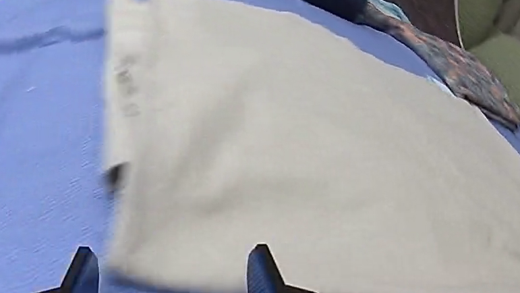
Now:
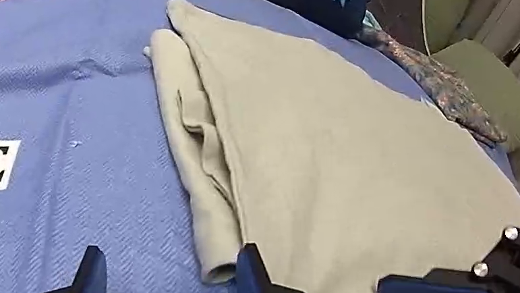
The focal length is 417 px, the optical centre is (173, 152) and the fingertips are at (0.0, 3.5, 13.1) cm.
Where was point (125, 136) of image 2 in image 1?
[75, 82]
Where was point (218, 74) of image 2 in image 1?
[182, 42]
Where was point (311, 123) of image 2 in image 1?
[285, 89]
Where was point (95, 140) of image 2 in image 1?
[49, 86]
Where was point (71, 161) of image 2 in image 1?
[24, 102]
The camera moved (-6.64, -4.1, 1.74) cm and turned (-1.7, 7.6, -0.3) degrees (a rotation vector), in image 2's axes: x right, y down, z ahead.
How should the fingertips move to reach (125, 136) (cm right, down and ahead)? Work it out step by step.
Same point in image 1: (75, 82)
Lens distortion: small
Corrected for the turn = (75, 82) rotated by (1.7, -7.6, 0.3) degrees = (14, 65)
Shift in x = 14 − 125 = -111 px
Pixels from centre = 14 − 173 = -159 px
Depth = (focal length × move right − pixels from centre × move ahead) / shift = (417 × (-6.64) − (-159) × 1.74) / (-111) = (-2768.88 − (-276.66)) / (-111) = -2492.22 / (-111) = 22.5 cm
Right of the camera = (x − centre x) × depth / focal length = (125 − 173) × 22.5 / 417 = -2.6 cm
Down from the camera = (y − centre y) × depth / focal length = (136 − 152) × 22.5 / 417 = -0.9 cm
From the fingertips = (right, down, depth) − fingertips = (-2.6, -0.9, 22.5) − (0.0, 3.5, 13.1) = (-2.6, -4.4, 9.4) cm
Between the fingers? no
